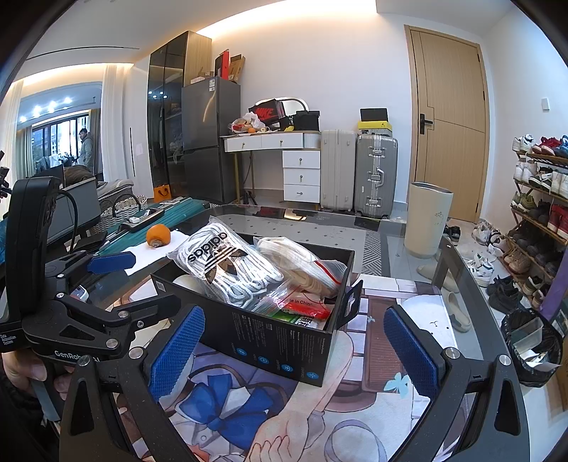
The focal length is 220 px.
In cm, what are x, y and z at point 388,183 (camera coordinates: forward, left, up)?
(161.1, -76.6, 51.2)

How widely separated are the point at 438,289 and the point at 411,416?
20.4cm

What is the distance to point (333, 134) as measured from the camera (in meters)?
1.604

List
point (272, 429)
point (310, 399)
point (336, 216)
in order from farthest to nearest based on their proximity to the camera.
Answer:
point (336, 216) → point (310, 399) → point (272, 429)

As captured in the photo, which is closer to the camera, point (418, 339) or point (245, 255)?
point (418, 339)

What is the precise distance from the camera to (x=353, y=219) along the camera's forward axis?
545 millimetres

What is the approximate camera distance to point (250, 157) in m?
2.311

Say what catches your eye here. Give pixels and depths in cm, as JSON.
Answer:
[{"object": "bin", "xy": [427, 220], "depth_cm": 31.8}, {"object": "orange", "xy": [158, 234], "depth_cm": 38.3}, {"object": "black cardboard box", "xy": [269, 341], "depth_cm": 14.8}]

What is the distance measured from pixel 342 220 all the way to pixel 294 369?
1.430ft

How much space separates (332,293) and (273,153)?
2336 millimetres

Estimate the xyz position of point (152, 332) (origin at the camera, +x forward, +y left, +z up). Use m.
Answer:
(0.197, 0.163, -0.099)

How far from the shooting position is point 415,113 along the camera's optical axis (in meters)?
1.618

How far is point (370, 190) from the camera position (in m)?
1.680

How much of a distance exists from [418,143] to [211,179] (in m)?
2.184

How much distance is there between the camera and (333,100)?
1828mm

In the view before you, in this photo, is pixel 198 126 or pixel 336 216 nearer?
pixel 336 216

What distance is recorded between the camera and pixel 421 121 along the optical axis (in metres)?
1.634

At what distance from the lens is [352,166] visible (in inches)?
65.92
